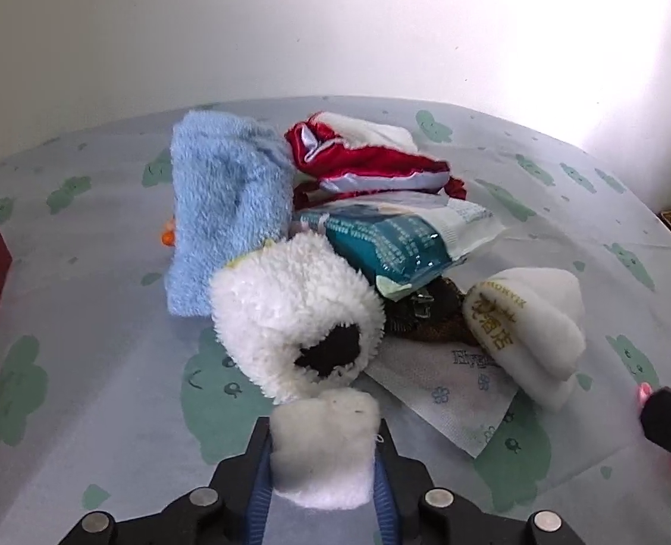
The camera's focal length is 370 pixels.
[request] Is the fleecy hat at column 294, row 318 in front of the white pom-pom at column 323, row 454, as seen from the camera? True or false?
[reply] False.
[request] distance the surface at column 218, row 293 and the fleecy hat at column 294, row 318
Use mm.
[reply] 33 millimetres.
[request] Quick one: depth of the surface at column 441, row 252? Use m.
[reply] 0.149 metres.
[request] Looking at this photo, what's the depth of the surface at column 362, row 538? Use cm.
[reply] 10.6 centimetres.
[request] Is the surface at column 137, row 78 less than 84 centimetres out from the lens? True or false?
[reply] True.
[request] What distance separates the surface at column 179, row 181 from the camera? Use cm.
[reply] 15.0 centimetres.
